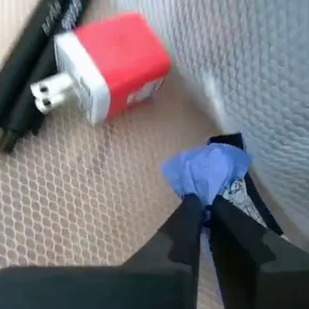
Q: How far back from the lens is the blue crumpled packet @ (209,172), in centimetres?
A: 10.3
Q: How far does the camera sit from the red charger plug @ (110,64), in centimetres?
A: 11.8
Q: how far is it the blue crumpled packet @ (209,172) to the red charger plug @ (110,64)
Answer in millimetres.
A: 61
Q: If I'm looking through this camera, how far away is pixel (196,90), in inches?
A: 5.9
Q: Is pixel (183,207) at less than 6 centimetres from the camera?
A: No
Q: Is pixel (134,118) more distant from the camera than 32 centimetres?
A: No
